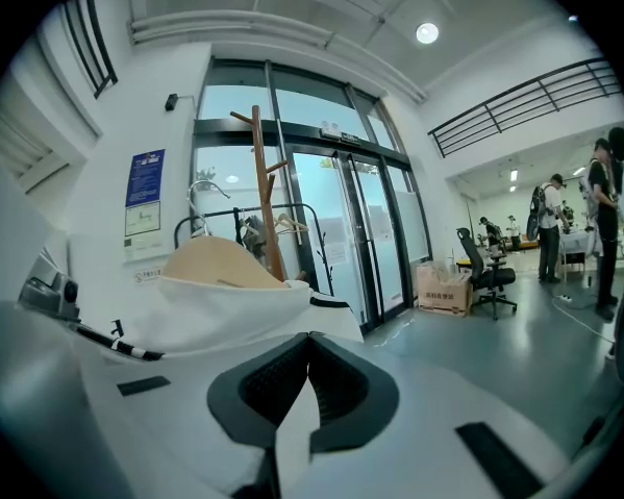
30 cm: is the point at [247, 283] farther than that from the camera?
no

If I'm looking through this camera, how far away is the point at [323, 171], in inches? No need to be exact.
70 in

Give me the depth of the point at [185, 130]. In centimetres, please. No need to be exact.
93 cm

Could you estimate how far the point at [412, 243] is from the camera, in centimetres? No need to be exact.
242 cm

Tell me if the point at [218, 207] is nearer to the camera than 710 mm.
no

